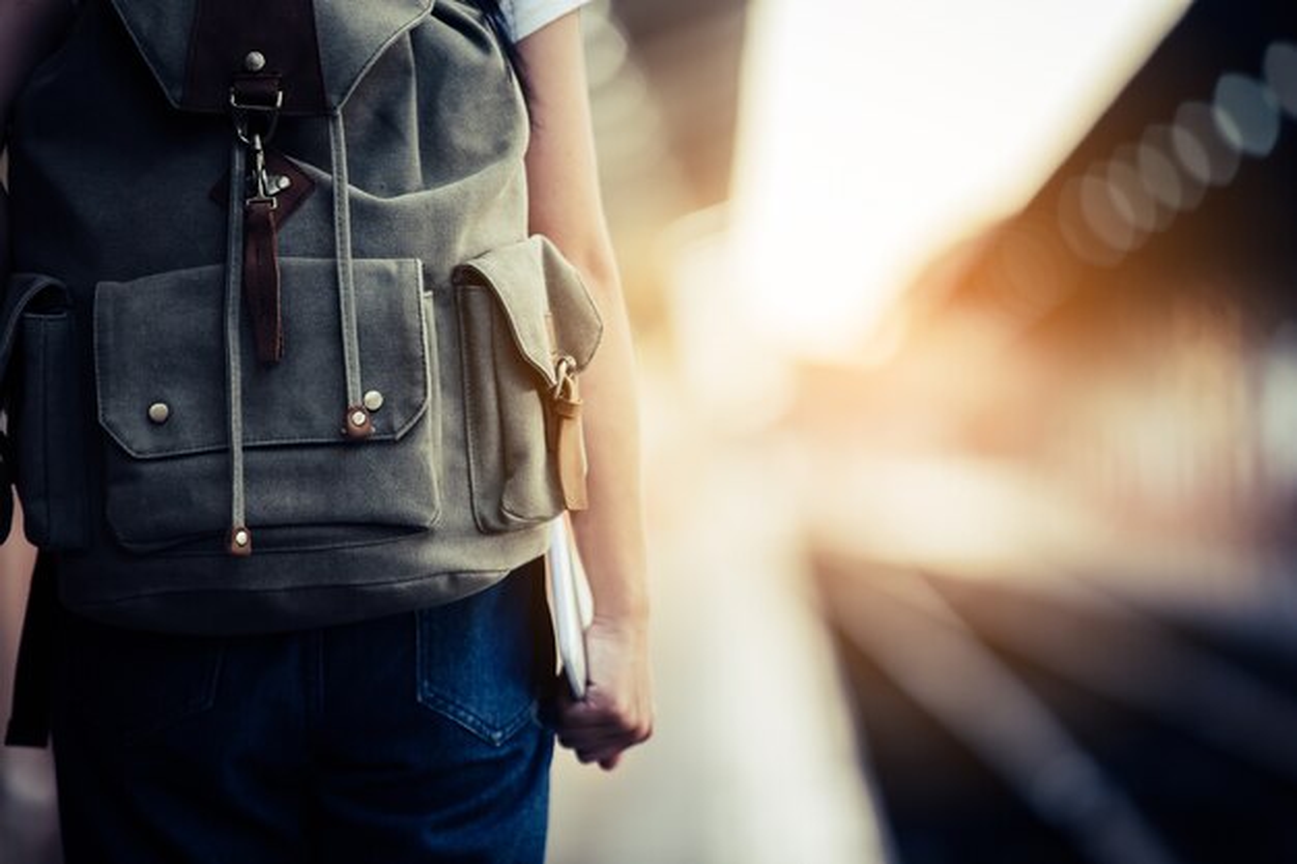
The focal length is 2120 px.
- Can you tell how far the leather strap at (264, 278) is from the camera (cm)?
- ~122.3 centimeters
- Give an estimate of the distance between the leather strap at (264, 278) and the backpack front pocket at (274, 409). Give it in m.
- ~0.076 meters
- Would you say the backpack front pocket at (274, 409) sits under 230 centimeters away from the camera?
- Yes
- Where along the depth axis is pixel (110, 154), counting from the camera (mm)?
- ~1254 millimeters
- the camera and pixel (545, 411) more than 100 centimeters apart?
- Yes
